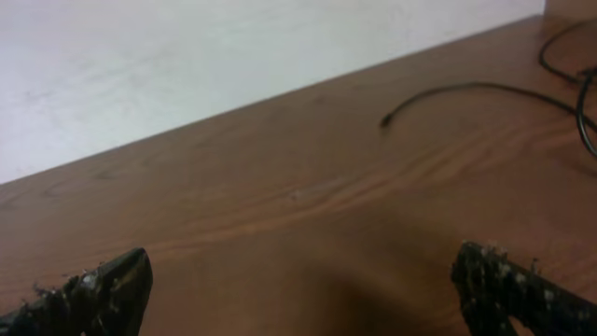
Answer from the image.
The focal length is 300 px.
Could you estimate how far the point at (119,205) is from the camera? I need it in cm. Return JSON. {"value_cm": 45.5}
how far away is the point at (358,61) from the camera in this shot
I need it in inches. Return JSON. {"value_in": 22.7}
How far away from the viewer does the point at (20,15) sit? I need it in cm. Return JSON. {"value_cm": 48.1}
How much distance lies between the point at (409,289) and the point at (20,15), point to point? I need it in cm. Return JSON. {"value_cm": 67.4}
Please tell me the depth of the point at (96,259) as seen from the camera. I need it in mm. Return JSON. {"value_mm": 375}
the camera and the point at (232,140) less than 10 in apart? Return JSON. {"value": false}
